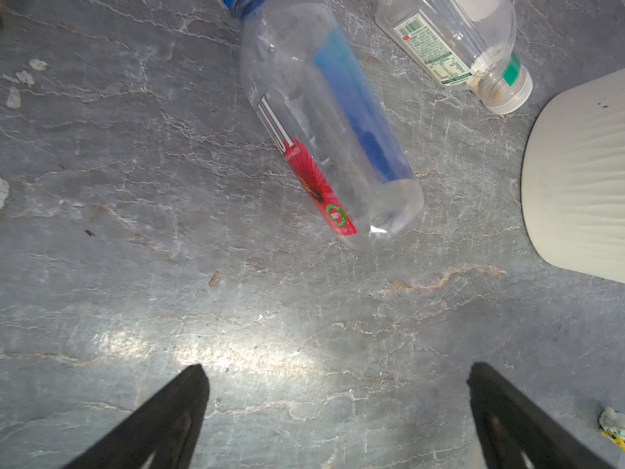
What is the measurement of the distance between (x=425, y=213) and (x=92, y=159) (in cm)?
26.0

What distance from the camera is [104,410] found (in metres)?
0.183

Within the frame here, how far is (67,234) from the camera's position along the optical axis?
168mm

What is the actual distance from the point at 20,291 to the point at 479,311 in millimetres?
389

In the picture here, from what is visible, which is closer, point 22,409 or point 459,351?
point 22,409

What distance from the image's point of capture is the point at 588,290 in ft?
1.236

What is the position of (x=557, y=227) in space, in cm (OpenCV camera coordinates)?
(27.4, -0.7, 27.4)

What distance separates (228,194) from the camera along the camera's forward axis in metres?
0.194

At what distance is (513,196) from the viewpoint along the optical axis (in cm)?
29.7

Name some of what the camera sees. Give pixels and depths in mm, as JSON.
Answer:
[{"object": "green-white label", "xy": [433, 51], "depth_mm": 201}]

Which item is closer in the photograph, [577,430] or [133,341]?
[133,341]

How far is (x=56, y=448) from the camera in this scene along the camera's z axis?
0.580 ft

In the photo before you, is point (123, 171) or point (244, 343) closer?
point (123, 171)

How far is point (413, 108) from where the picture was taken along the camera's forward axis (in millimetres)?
239

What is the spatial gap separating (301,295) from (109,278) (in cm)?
12.8

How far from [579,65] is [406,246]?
34.8 centimetres

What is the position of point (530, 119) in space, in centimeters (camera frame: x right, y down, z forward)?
(26.3, -13.0, 29.6)

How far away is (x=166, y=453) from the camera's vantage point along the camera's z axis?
3.31 inches
